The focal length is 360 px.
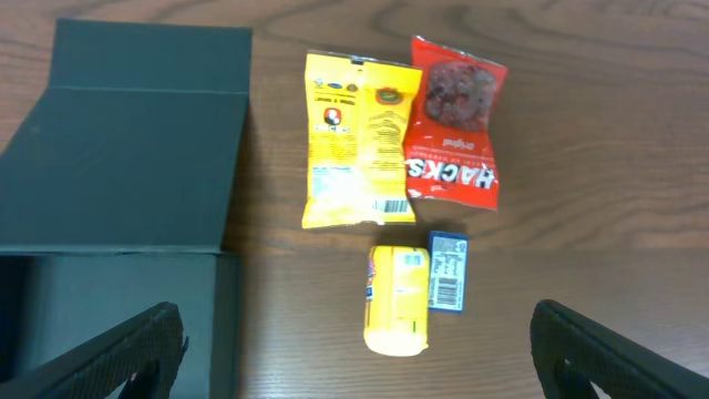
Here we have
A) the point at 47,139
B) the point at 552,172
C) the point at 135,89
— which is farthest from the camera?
the point at 552,172

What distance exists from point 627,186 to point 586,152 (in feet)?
0.199

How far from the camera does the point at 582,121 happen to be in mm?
414

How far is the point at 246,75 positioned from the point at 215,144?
9.4cm

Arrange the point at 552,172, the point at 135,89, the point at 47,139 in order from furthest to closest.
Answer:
the point at 552,172
the point at 135,89
the point at 47,139

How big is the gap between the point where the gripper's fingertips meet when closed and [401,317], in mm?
224

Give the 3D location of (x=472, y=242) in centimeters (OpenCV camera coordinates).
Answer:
(12.8, 4.7, 37.9)

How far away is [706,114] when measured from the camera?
0.431 metres

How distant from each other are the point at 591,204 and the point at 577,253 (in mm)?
58

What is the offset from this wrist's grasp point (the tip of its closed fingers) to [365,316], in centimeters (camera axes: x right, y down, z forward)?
(1.4, 8.4, 26.3)

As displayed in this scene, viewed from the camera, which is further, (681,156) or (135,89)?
(681,156)

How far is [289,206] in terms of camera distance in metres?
0.368

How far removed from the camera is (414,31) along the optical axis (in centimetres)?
41.1

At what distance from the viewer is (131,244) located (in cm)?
27.4

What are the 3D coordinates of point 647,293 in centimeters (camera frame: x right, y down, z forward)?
(32.4, 10.5, 38.9)

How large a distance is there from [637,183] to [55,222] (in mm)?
576

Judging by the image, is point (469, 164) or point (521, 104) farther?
point (521, 104)

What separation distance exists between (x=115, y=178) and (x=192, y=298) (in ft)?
0.424

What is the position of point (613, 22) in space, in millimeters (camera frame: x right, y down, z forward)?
(324, -216, 440)

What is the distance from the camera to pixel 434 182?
37.2 cm

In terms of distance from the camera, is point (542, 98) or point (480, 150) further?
point (542, 98)

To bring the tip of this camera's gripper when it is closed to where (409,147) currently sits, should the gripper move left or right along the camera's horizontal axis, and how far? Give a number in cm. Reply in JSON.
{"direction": "right", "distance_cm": 5.9}

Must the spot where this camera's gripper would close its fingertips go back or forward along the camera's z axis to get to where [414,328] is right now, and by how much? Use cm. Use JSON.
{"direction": "forward", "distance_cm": 21.1}

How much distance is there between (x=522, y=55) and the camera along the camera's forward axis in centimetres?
42.0

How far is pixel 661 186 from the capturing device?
411 millimetres

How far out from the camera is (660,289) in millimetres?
391

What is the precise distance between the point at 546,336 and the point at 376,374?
11.74 inches
